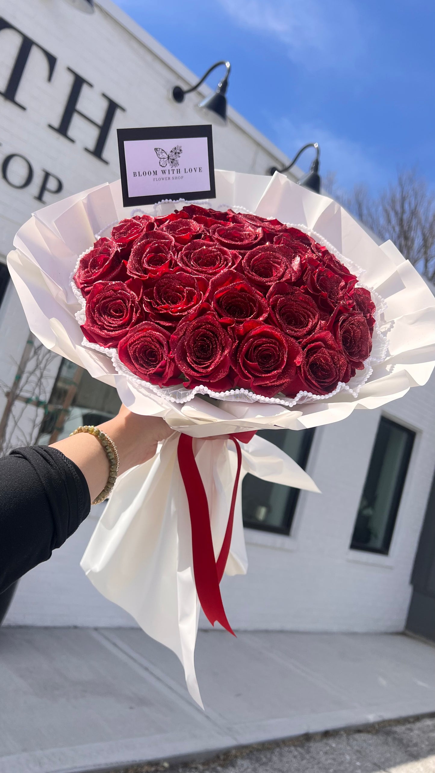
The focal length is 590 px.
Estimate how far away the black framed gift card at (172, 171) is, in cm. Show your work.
Endpoints: (120, 165), (213, 165)
Actual size ≈ 22.1 cm
Apparent size = 213 − 120 = 93 px
Depth = focal length × actual size ÷ apparent size = 590 × 22.1 ÷ 93 = 140.2 cm
